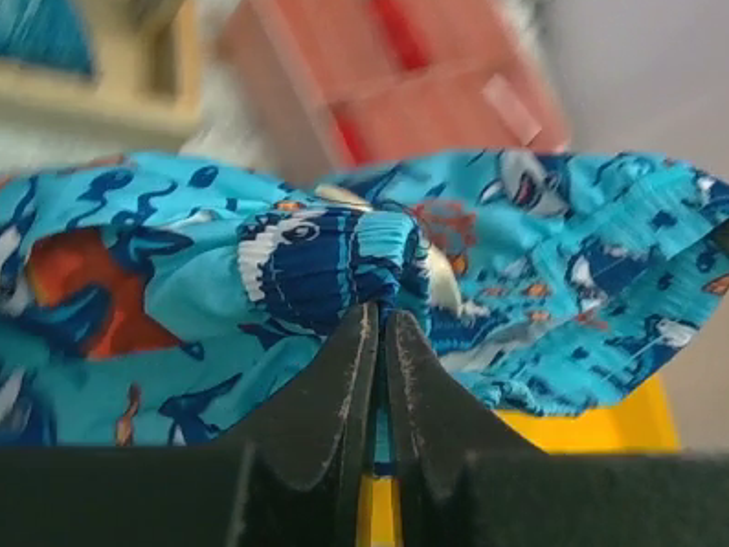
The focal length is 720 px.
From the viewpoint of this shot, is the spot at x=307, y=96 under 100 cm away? Yes
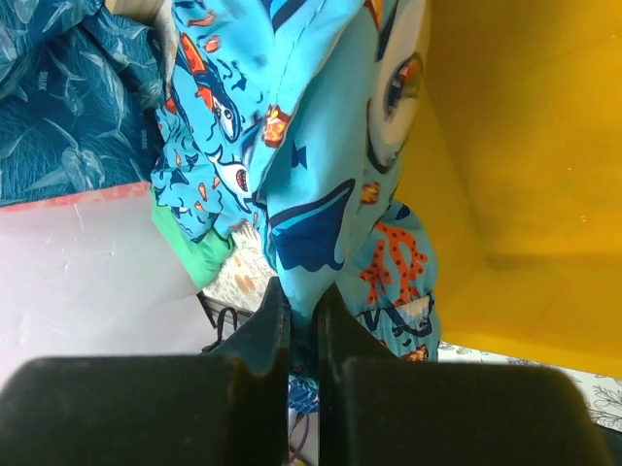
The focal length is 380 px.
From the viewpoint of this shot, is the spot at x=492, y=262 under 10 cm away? No
